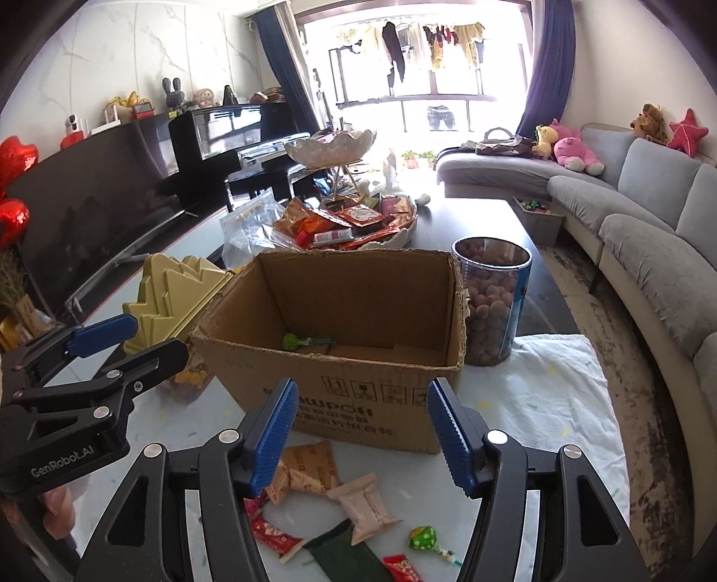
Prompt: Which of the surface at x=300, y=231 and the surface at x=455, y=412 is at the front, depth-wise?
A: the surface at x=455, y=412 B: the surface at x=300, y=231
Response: A

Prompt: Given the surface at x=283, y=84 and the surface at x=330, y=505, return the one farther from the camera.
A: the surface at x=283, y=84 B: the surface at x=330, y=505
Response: A

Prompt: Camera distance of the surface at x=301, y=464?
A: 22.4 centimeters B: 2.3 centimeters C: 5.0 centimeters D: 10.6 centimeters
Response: A

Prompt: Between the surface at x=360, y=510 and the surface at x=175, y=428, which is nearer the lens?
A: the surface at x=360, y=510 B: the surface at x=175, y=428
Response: A

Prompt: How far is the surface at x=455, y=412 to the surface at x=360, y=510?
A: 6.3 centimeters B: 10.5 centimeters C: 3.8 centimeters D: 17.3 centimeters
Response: D

